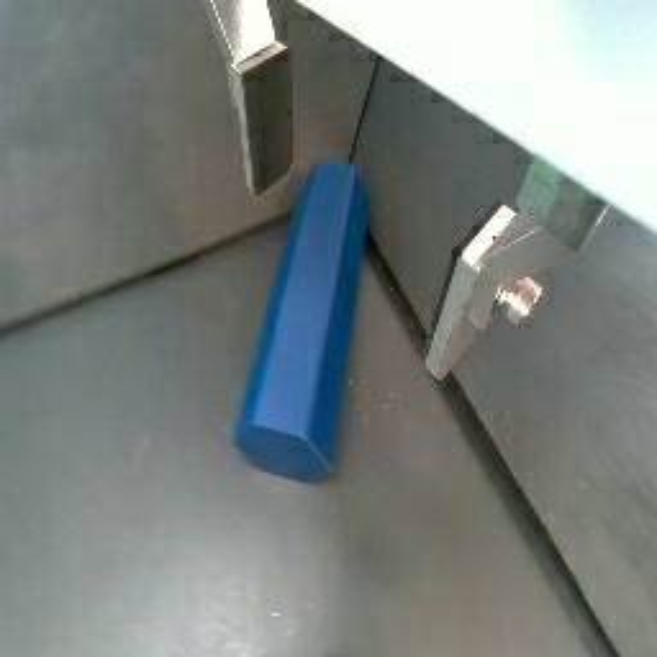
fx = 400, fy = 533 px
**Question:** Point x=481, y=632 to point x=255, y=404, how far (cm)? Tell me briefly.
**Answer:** Straight line: 13.5 cm.

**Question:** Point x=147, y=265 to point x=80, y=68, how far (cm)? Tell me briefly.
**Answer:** Straight line: 9.5 cm.

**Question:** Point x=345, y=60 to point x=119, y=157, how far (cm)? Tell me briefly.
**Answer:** Straight line: 16.6 cm.

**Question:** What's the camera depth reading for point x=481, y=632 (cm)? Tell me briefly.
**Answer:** 19.0 cm or so.

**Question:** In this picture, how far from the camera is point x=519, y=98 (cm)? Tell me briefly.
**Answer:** 6.9 cm.

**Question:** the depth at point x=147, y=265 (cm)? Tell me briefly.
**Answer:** Depth: 27.0 cm.

